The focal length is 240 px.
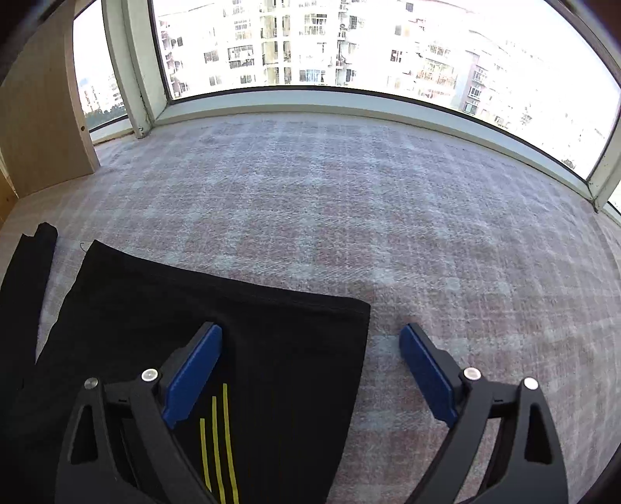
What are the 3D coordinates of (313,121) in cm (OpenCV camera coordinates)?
(0.1, -16.3, 24.5)

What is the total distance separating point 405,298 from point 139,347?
15.7cm

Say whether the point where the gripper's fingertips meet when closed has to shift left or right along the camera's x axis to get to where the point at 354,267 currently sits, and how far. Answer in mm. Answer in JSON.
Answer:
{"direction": "right", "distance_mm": 24}

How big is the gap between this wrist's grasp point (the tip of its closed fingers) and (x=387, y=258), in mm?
62

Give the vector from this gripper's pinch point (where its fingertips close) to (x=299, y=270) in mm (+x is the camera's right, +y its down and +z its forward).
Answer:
(-8, -31, 10)

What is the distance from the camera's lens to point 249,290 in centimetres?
12.7

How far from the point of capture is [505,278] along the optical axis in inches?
5.29

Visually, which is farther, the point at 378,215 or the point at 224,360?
the point at 378,215

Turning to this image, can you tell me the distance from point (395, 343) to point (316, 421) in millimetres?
56

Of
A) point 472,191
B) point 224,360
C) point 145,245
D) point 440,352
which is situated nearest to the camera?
point 440,352

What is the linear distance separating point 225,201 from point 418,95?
0.299 meters

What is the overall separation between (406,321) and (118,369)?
17.2cm

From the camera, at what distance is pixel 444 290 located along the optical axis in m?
0.131

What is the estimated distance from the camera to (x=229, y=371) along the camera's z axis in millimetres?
103

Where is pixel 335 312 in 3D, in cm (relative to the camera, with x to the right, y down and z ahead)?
(1.2, 2.6, 12.0)

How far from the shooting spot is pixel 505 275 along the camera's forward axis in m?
0.136

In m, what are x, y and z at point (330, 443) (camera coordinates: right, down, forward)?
(0.009, 0.083, 0.086)

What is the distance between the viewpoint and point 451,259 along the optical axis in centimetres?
14.3

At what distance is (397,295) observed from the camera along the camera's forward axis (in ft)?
0.426

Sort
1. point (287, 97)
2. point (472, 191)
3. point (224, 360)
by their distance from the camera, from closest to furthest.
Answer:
point (224, 360), point (472, 191), point (287, 97)

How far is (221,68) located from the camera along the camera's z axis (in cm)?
24.3

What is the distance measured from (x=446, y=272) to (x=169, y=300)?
172 mm

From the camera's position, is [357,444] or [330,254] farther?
[330,254]

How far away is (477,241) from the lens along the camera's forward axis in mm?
152

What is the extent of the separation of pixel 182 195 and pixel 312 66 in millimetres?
243

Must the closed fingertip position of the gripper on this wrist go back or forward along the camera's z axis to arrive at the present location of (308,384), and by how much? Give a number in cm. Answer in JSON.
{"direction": "back", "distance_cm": 2.8}

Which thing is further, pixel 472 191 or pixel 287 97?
pixel 287 97
